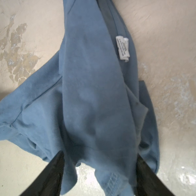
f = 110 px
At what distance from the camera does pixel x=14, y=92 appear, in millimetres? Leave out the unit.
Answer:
170
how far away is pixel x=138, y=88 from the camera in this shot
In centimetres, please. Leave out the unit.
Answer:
13.3
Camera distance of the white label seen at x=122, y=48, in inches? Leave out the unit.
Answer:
5.2
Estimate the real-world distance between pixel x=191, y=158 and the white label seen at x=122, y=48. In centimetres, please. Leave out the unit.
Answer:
13.9
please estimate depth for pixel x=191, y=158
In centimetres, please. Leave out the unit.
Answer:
12.3
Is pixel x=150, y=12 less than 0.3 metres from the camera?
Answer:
yes
